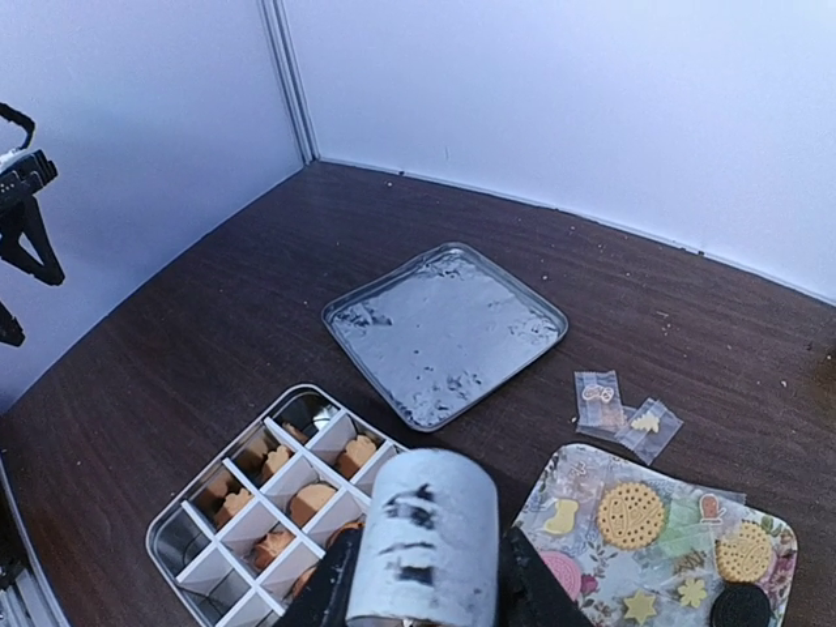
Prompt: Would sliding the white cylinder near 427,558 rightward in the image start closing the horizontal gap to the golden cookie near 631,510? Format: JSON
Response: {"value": "yes"}

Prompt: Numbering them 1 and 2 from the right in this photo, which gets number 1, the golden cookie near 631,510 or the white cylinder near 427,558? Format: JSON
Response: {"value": "the golden cookie"}

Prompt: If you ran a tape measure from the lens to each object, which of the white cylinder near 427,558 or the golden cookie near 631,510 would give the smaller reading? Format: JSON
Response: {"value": "the white cylinder"}

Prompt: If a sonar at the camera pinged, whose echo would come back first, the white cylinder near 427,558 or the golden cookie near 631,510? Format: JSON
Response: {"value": "the white cylinder"}

